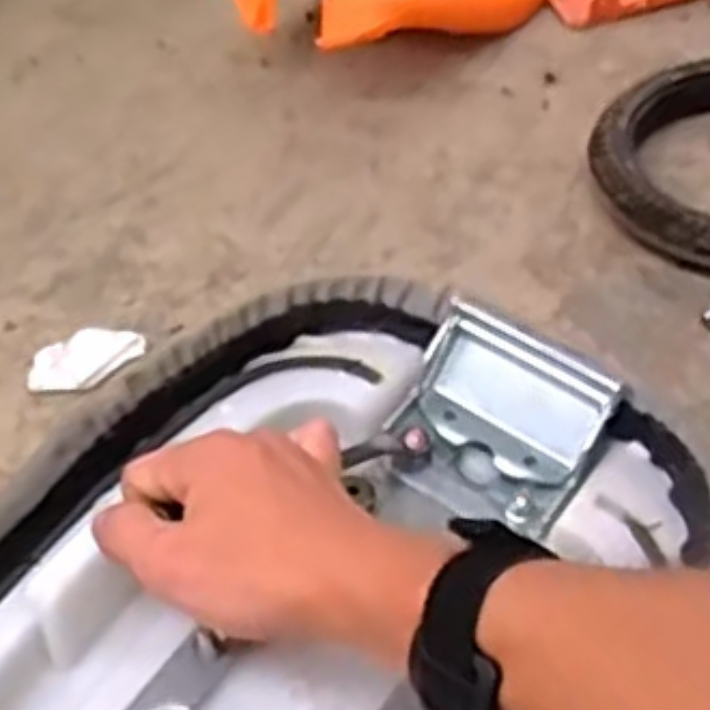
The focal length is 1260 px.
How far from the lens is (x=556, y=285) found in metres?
1.325

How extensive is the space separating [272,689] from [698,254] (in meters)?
0.885

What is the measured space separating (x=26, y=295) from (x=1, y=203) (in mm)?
188

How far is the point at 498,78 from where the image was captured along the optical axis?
1.570m

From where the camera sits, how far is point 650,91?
1.406 metres

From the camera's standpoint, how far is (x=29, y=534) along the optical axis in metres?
0.514

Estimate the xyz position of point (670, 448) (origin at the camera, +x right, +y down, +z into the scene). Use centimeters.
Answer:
(13.1, 3.9, 52.0)

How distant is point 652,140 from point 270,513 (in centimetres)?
114.6

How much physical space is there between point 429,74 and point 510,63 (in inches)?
4.17

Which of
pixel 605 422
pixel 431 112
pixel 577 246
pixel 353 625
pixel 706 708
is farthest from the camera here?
pixel 431 112

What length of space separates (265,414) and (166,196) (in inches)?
37.91

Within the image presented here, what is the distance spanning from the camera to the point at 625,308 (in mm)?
1285

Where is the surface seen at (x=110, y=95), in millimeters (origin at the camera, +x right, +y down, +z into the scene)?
(-314, -334, 1630)

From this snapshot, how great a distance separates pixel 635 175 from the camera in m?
1.317

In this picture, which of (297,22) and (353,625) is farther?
(297,22)

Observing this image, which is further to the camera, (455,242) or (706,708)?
(455,242)

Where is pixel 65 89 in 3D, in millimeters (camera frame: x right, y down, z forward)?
(-377, -348, 1658)

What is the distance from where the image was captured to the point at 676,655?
1.008ft

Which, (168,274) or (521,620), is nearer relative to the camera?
(521,620)

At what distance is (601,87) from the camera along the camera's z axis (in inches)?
60.90

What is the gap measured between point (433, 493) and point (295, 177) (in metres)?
0.955

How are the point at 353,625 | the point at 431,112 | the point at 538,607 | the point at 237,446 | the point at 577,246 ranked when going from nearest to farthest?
the point at 538,607 → the point at 353,625 → the point at 237,446 → the point at 577,246 → the point at 431,112

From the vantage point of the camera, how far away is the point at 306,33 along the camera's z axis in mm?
1639
